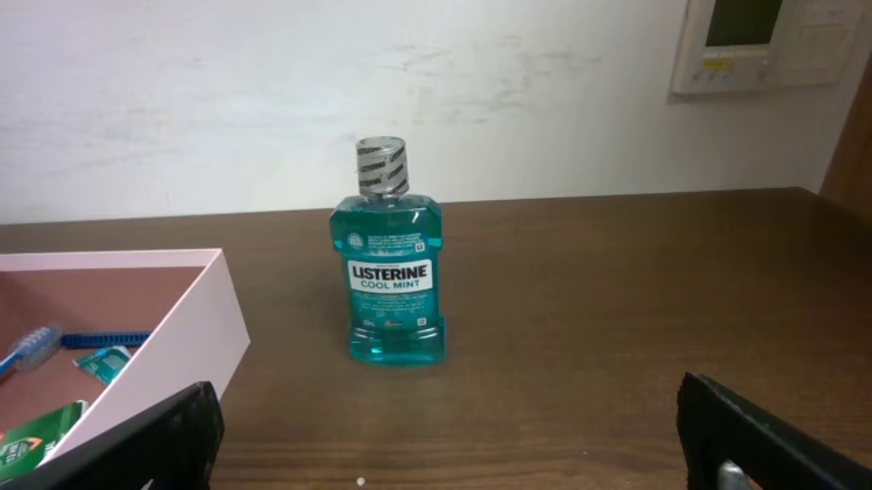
The planar move that aligns the end effector with the green packet at x=40, y=429 is 0.23 m left and 0.14 m down.
The axial distance from the jaws to the teal mouthwash bottle at x=393, y=266 is 0.21 m.
In the left-right direction, the blue toothbrush at x=33, y=346 is displaced from the claw by 0.32 m left.
The green packet at x=40, y=429 sits 0.26 m from the camera.
The fingertips would draw level with the blue toothbrush at x=33, y=346 after a forward move of 0.21 m.
Relative to the jaws, the side-to-side position of the teal mouthwash bottle at x=393, y=266 is 0.03 m left.
